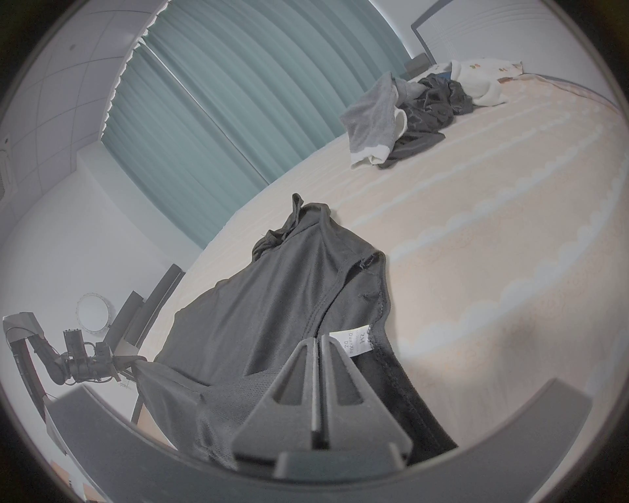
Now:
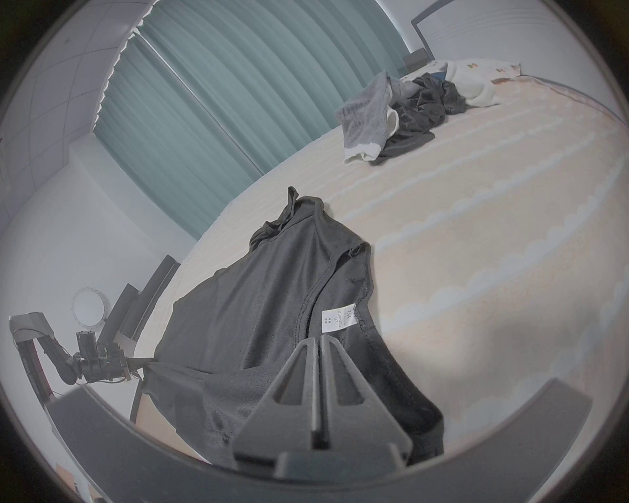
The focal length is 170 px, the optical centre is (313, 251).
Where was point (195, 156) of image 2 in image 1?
[202, 165]
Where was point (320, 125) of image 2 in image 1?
[325, 134]
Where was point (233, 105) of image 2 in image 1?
[238, 115]
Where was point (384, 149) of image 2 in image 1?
[393, 151]
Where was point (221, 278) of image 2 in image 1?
[222, 290]
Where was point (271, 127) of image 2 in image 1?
[276, 136]
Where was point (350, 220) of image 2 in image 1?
[360, 227]
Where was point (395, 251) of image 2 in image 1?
[414, 260]
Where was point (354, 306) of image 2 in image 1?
[368, 328]
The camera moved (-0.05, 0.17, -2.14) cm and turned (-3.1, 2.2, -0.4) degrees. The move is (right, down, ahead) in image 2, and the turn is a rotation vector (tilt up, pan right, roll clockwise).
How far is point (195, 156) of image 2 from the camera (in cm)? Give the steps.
In image 1: (202, 165)
Lens distortion: too large to triangulate
Estimated depth ≈ 142.0 cm
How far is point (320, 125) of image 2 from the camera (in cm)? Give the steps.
In image 1: (325, 134)
Lens distortion: too large to triangulate
Estimated depth ≈ 124.8 cm
